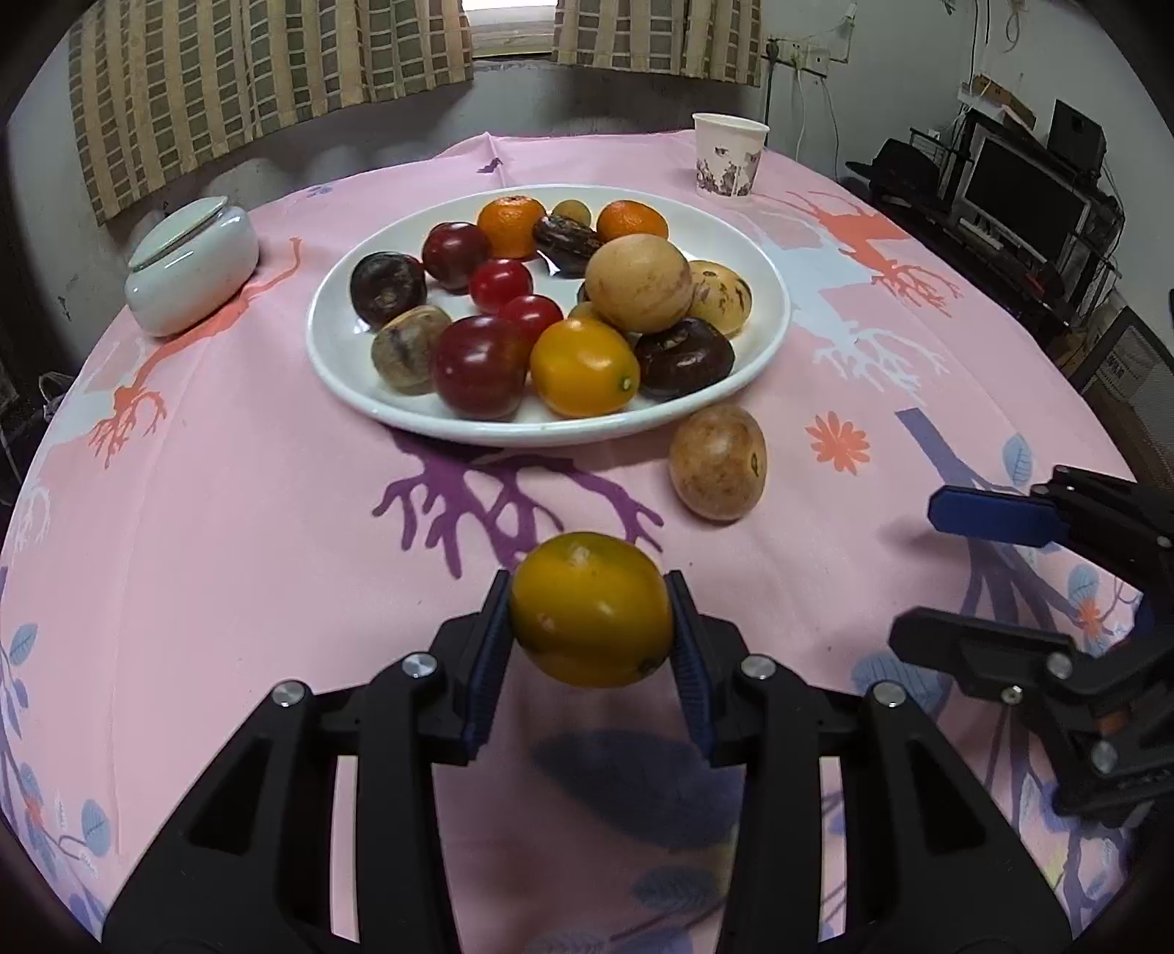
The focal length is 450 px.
Question: Could you check which is nearer to the camera, the paper cup or the brown fruit at (719, 448)?
Answer: The brown fruit

Question: Which one is closer up, the white plate or the yellow fruit at (588, 601)?
Answer: The yellow fruit

Question: Please work out how wide the yellow fruit at (588, 601) is.
Answer: 3.7 cm

